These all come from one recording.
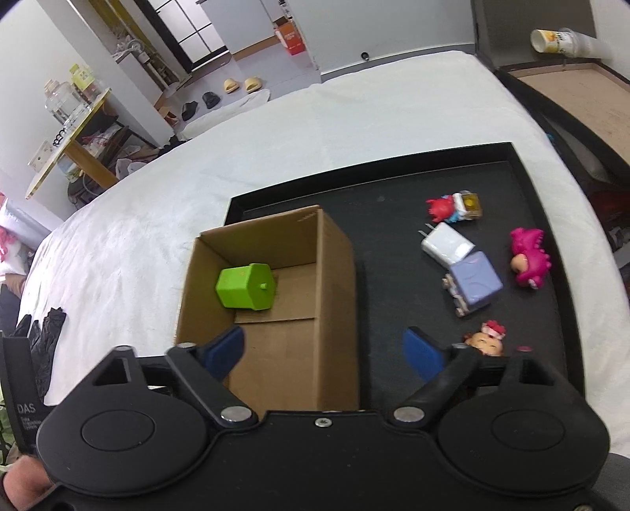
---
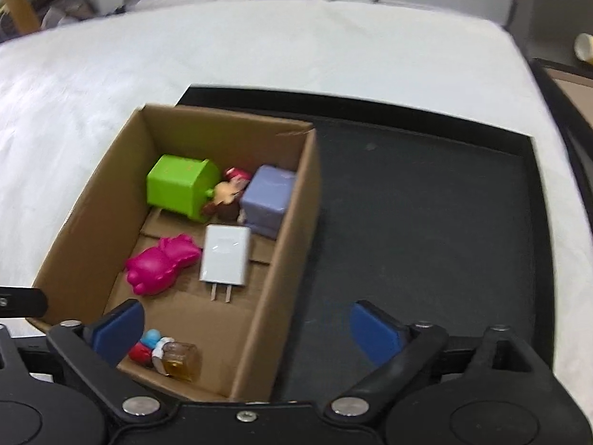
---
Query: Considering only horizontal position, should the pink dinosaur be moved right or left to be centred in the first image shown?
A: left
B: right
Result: A
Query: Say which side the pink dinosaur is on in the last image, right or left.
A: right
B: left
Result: B
